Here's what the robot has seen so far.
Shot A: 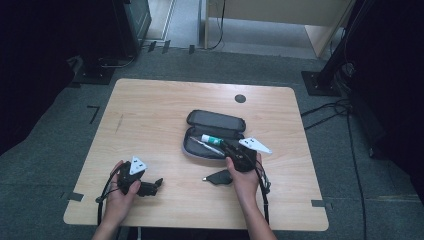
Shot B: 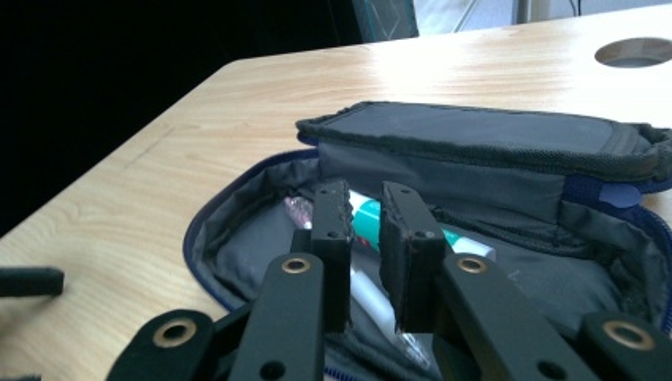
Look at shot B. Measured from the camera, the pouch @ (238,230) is 23 cm away.
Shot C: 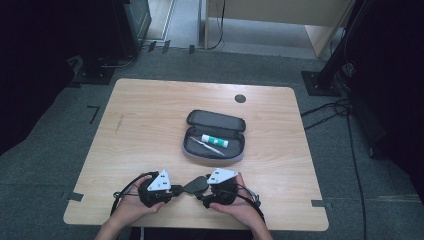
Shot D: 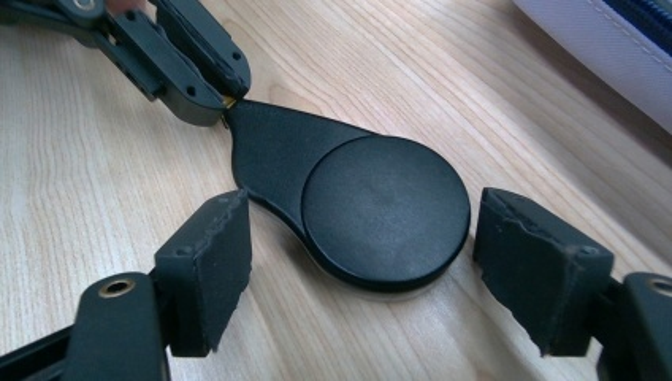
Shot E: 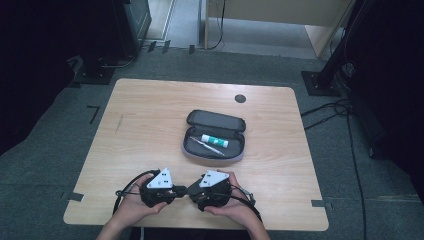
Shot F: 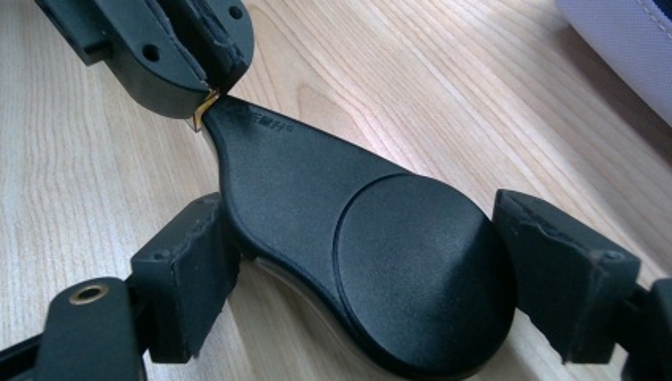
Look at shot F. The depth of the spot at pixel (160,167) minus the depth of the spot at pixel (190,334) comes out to 6 cm.
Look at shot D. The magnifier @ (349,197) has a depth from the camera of 10 cm.
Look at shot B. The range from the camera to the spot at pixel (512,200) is 17 cm.
